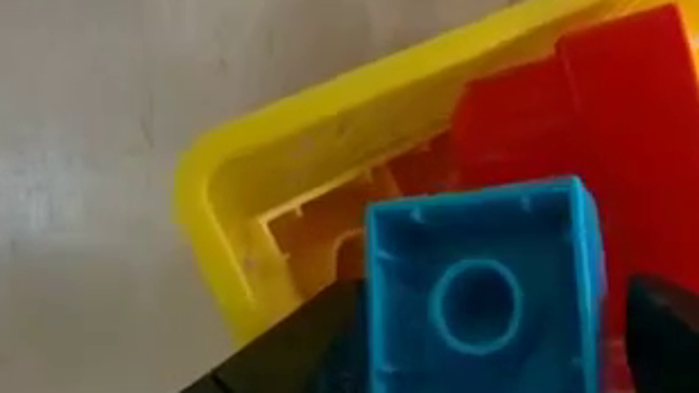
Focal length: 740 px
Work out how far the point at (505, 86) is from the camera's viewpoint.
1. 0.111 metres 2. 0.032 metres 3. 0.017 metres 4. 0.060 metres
1. 0.111 metres
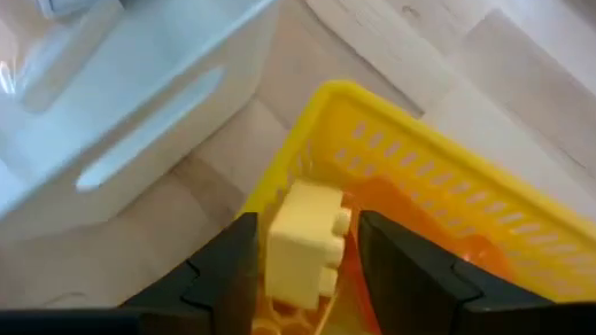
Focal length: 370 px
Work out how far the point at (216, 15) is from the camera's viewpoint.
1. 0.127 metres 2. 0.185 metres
2. 0.185 metres
